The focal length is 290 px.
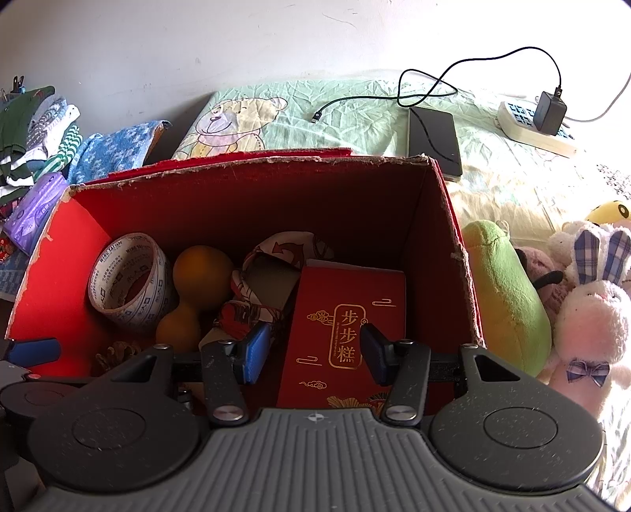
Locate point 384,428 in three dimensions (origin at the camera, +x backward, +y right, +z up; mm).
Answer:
(-51, 14, -35)

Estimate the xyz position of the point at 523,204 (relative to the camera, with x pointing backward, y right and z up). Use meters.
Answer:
(-0.314, 0.272, 0.067)

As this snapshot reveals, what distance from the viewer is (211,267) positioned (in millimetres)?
226

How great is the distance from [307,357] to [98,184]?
20.8 centimetres

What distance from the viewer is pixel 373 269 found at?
8.83 inches

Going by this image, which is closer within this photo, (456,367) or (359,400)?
(456,367)

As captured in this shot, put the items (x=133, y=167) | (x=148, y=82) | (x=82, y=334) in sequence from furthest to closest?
(x=148, y=82) > (x=133, y=167) > (x=82, y=334)

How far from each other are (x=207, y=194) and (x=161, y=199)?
0.132 feet

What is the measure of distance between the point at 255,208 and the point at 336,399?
0.14 m

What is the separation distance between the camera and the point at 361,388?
17.6 cm

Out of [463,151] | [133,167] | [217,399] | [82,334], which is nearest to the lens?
[217,399]

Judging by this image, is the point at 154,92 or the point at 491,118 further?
the point at 154,92

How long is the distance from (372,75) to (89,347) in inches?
24.55

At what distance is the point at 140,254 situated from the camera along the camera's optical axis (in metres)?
0.26

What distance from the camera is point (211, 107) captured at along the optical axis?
18.82 inches

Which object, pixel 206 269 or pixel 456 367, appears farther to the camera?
pixel 206 269

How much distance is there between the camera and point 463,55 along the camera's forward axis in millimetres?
430

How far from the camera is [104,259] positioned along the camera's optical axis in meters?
0.23

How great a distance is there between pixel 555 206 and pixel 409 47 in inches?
15.23

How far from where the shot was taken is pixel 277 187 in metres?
0.19

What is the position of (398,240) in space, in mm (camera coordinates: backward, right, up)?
(-236, 66, 12)

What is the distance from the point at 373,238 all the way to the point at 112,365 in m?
0.24

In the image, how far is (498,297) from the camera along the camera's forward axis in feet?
0.57
